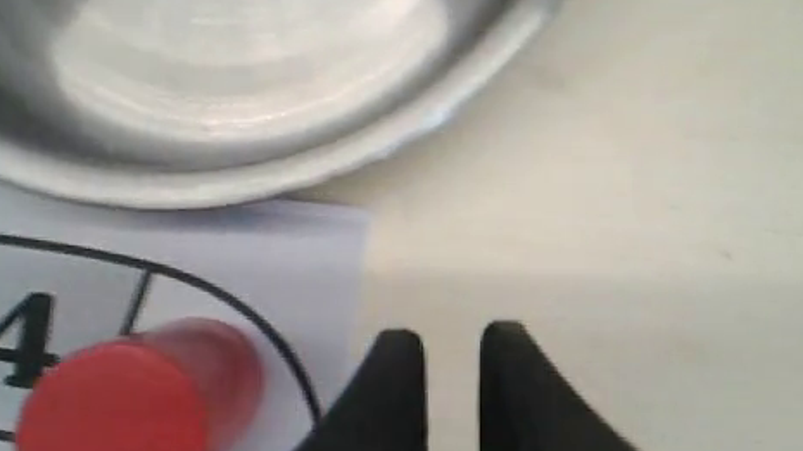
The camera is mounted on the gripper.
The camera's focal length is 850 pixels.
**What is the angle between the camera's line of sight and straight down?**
2°

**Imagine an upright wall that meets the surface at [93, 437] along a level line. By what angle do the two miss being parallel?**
90°

